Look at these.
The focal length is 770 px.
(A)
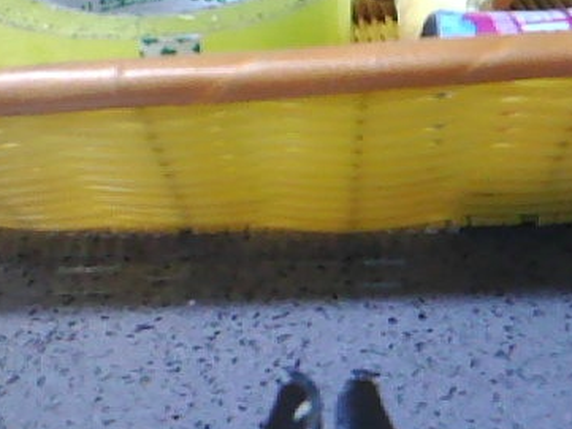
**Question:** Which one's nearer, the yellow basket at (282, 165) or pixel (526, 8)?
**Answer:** yellow basket at (282, 165)

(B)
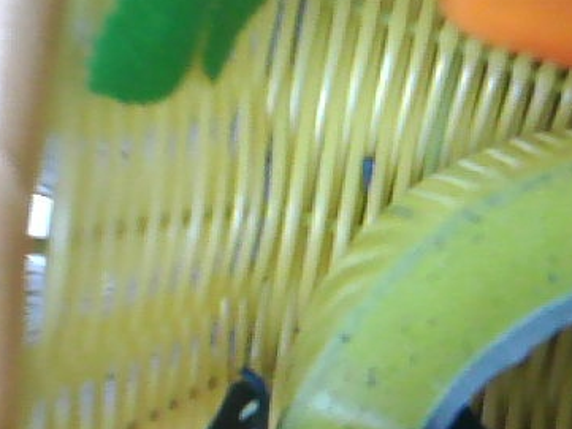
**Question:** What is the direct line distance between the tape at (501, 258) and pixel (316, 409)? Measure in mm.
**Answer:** 26

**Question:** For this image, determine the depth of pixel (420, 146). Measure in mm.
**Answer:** 164

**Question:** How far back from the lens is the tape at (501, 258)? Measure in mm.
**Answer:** 84

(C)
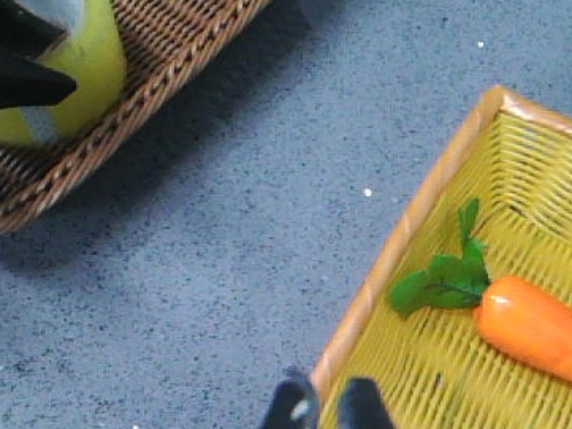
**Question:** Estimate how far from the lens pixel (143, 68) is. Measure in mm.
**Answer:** 510

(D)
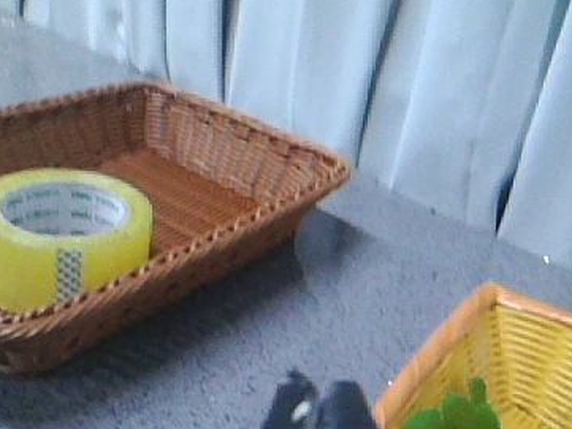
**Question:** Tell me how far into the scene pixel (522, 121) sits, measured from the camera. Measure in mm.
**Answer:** 650

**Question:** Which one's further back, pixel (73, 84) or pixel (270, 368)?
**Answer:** pixel (73, 84)

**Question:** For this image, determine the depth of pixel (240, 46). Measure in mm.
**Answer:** 829

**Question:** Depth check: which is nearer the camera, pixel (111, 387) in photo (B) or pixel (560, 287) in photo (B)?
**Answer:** pixel (560, 287) in photo (B)

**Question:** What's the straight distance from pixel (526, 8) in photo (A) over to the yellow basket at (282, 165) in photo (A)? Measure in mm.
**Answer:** 192

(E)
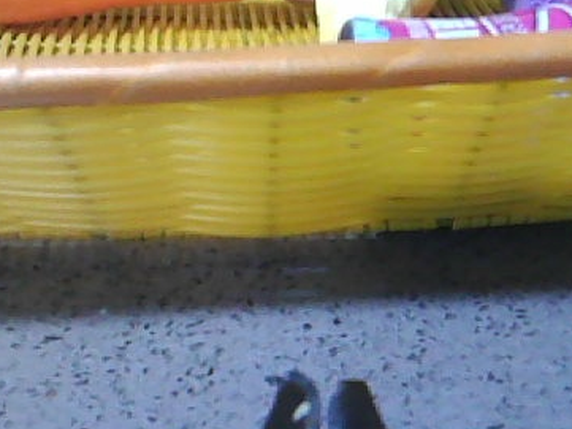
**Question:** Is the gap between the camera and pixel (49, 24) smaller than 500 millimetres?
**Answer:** Yes.

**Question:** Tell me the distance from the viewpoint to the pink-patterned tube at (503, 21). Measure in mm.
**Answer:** 198

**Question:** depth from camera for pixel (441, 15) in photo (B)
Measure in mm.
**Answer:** 160

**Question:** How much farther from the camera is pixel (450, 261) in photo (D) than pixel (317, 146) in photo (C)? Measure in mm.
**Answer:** 141

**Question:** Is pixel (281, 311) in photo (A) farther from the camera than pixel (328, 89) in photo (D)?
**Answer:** No.

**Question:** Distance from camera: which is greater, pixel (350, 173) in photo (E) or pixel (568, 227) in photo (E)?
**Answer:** pixel (568, 227) in photo (E)

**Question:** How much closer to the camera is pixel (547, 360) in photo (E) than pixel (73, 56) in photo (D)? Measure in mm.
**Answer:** 780

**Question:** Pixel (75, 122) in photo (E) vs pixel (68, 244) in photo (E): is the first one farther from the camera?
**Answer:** No.

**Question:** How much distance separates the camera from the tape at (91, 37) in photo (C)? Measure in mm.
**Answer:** 441

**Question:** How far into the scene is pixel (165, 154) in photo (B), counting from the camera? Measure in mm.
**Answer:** 138

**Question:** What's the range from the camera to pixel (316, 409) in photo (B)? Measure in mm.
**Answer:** 85

